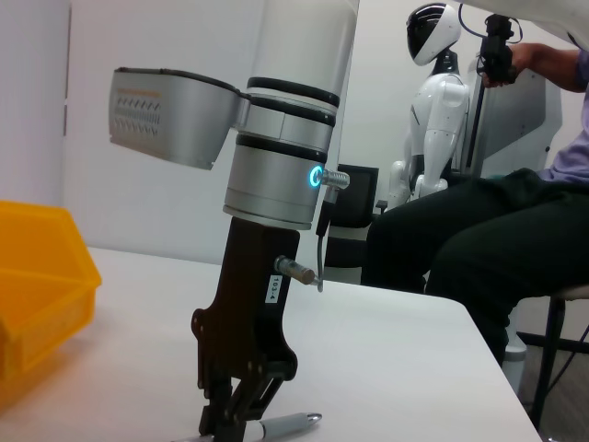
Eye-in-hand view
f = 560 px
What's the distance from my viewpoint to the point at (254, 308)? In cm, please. 32 centimetres or so.
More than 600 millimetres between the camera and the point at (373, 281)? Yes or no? Yes.
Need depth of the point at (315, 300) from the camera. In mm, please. Roughly 705 millimetres.
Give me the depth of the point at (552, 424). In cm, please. Close to 181 centimetres.
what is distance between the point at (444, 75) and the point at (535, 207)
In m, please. Close to 0.96 metres.
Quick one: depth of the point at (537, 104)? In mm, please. Its depth is about 1916 millimetres.
